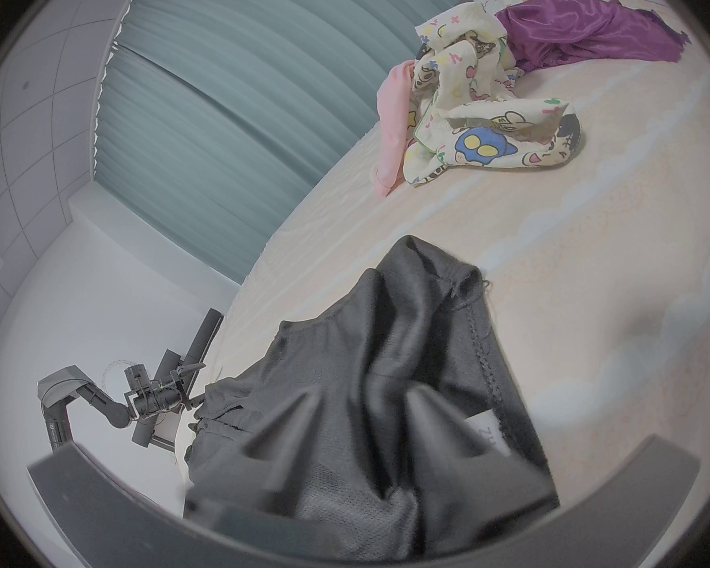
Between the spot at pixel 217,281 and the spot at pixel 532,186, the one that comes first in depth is the spot at pixel 532,186.
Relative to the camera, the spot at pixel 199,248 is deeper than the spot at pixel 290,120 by 0.88 meters.
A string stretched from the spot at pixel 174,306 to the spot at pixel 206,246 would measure 0.75 meters.
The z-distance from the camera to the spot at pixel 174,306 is 1.83 meters.
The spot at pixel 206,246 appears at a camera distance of 2.03 meters.
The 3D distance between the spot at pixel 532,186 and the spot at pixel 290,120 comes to 1.61 meters.
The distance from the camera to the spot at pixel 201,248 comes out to 2.04 meters.
